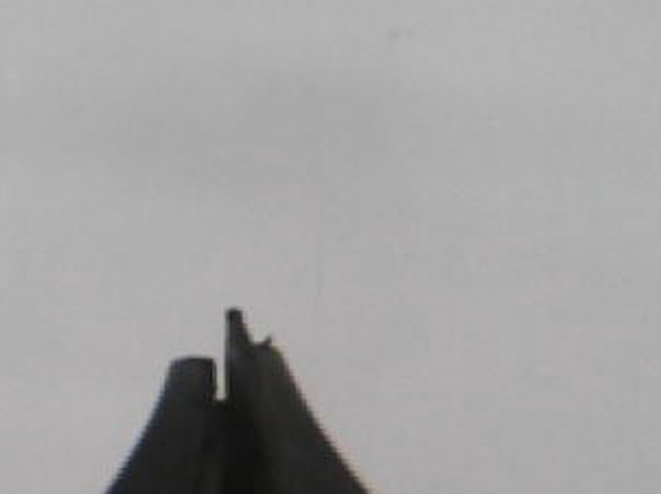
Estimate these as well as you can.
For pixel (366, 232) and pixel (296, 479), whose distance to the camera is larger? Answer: Pixel (366, 232).
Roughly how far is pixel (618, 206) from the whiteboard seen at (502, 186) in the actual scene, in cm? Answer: 4.1 centimetres.
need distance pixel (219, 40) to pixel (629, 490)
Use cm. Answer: 23.3 centimetres.
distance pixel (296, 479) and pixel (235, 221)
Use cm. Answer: 33.2 centimetres.
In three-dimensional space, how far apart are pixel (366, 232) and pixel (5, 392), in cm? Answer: 16.5 centimetres.
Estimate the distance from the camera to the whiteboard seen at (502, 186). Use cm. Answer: 40.8 centimetres.
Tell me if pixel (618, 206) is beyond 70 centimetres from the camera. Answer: No.
